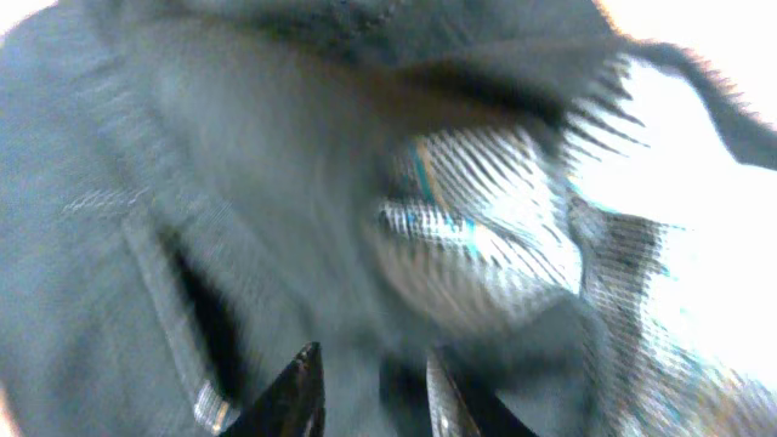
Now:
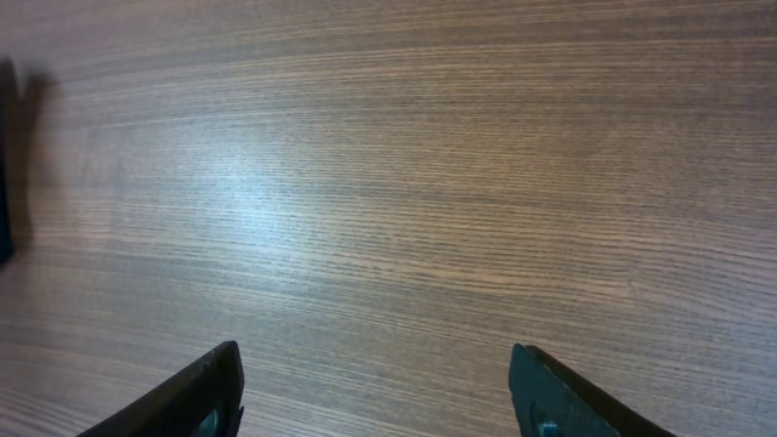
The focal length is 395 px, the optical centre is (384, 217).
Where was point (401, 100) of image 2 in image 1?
out of view
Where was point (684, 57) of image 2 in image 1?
out of view
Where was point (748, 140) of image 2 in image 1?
out of view
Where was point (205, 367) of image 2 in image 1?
on the gripper
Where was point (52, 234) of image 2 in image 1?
out of view
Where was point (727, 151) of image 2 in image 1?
out of view
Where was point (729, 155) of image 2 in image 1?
out of view
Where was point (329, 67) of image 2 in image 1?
out of view
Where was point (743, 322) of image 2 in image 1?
out of view
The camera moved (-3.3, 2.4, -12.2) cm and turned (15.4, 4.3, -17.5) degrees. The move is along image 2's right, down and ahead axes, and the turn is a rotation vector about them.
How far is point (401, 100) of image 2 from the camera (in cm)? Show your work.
In image 1: out of view, so can't triangulate
Depth by eye ~ 25.6 cm
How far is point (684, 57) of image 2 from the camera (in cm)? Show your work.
In image 1: out of view, so can't triangulate
Depth by eye ~ 21.4 cm
